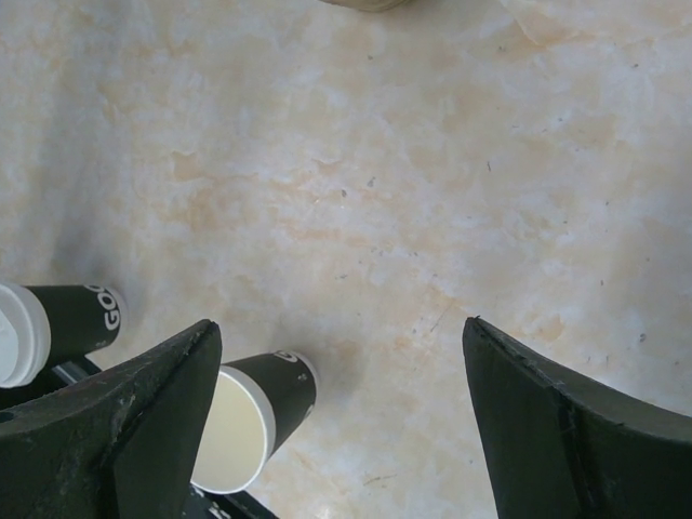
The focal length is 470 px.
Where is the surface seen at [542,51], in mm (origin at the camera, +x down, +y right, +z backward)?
(-146, 138, -325)

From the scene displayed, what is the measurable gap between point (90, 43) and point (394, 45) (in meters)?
0.33

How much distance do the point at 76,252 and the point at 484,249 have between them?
0.43 metres

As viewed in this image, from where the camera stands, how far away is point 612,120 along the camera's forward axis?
31.1cm

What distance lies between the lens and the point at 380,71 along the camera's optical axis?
1.217 ft

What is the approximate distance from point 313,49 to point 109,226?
0.916ft

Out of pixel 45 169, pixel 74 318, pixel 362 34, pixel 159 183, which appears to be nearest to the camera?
pixel 362 34

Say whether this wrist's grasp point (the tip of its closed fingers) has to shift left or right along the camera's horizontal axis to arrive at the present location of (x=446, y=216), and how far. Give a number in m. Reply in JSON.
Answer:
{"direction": "right", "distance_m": 0.078}

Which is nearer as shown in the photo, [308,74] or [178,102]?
[308,74]

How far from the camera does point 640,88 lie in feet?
1.00

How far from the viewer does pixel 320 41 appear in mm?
389

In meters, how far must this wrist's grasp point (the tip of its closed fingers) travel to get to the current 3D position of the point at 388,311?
0.23

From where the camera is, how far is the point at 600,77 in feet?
1.02

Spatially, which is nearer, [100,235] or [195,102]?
[195,102]

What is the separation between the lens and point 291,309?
412 mm

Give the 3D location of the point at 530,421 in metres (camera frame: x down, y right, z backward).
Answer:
(0.033, 0.038, -0.094)

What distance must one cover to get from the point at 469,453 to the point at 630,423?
31.9 centimetres

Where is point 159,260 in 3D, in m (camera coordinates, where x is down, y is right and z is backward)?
(0.001, -0.185, -0.467)

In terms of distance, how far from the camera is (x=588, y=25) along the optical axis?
313 millimetres

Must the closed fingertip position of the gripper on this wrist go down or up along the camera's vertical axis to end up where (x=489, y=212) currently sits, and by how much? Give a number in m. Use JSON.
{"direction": "up", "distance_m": 0.056}

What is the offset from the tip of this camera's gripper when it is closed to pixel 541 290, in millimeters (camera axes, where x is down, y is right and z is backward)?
(1, 142, -184)

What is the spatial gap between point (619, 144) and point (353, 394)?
27.4 cm

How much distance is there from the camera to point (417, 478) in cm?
37.6

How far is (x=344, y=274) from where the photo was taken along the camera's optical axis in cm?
39.1

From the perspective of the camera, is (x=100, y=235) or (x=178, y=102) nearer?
(x=178, y=102)

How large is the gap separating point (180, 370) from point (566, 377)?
0.286 feet

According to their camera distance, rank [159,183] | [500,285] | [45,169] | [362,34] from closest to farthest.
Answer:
[500,285]
[362,34]
[159,183]
[45,169]
